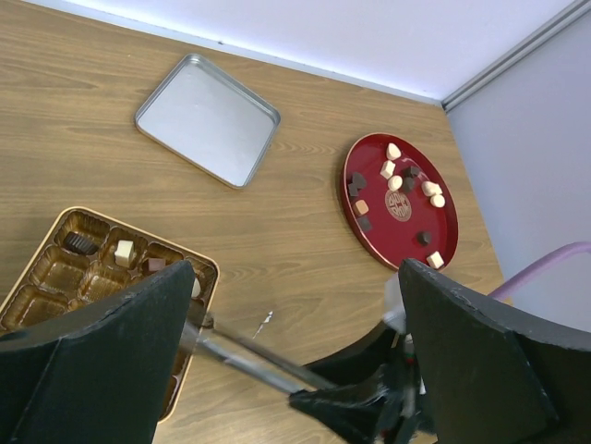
The silver square tray: how wide (centimeters)?
The physical width of the silver square tray comes out to 18.9 cm.
The silver square tray at (201, 113) from the red plate at (399, 215), distance (centimeters)?
A string stretched from the silver square tray at (201, 113) to the red plate at (399, 215) would measure 41.2 cm.
Farther one, the silver square tray or the red plate?
Of the pair the silver square tray and the red plate, the one farther out is the red plate.
